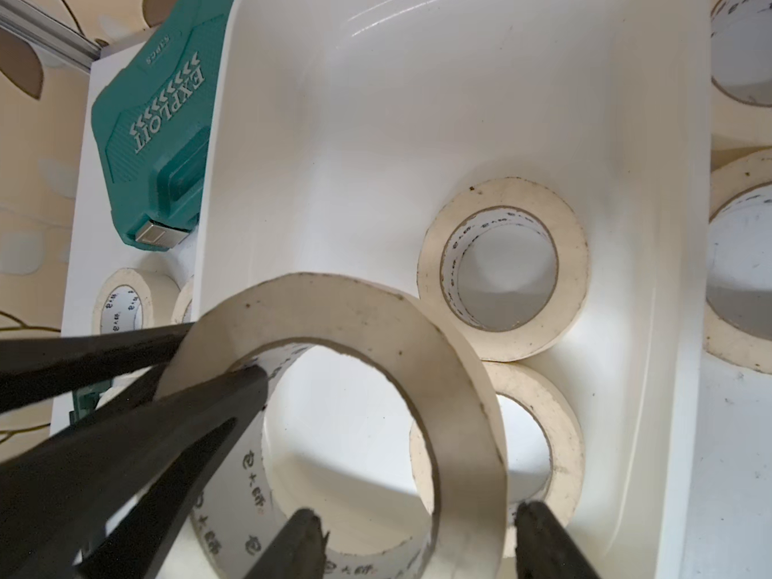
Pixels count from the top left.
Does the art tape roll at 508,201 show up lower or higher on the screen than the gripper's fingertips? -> Higher
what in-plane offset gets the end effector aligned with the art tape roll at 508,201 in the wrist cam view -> 2.6 inches right / 1.4 inches up
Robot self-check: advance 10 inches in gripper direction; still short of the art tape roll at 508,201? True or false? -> False
